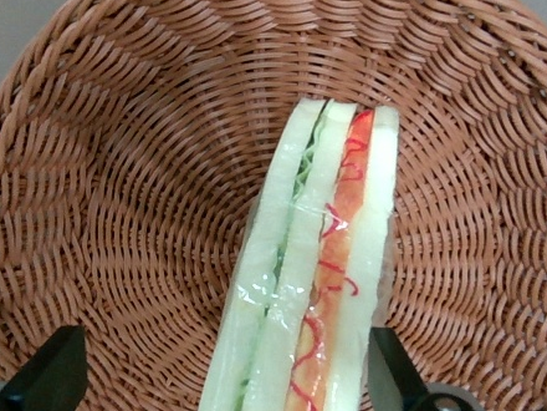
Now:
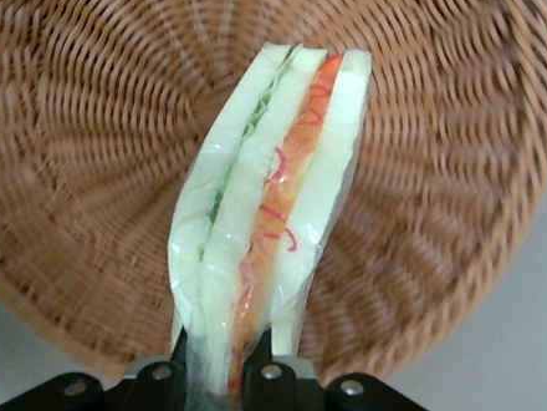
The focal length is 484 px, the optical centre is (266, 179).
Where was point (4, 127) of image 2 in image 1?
[51, 240]
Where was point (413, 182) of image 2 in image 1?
[464, 328]
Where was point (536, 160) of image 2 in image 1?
out of view
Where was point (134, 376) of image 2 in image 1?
on the gripper
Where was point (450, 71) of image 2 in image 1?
[513, 230]
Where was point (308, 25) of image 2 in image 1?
hidden
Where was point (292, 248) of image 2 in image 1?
moved
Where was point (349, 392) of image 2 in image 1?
on the gripper
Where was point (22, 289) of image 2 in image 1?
out of view
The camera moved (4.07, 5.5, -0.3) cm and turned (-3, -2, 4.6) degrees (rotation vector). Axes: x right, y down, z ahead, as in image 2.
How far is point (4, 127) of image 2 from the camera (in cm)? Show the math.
Same point in image 1: (51, 240)
Lens distortion: small
Corrected for the turn = (51, 240) rotated by (3, 2, -4.6) degrees = (77, 230)
Parallax in y = 230 - 127 = 103 px
Pixels from centre = 230 - 179 = 51 px
Depth = (focal length * move down - pixels from centre * move ahead) / parallax = (484 * 5.5 - 51 * (-0.3)) / 103 = (2662 - (-15.3)) / 103 = 2677.3 / 103 = 26.0 cm
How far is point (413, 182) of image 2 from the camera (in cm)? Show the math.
Same point in image 1: (464, 328)
Lens distortion: small
Corrected for the turn = (464, 328) rotated by (3, 2, -4.6) degrees = (491, 286)
Parallax in y = 286 - 182 = 104 px
Pixels from centre = 286 - 179 = 107 px
Depth = (focal length * move down - pixels from centre * move ahead) / parallax = (484 * 5.5 - 107 * (-0.3)) / 104 = (2662 - (-32.1)) / 104 = 2694.1 / 104 = 25.9 cm
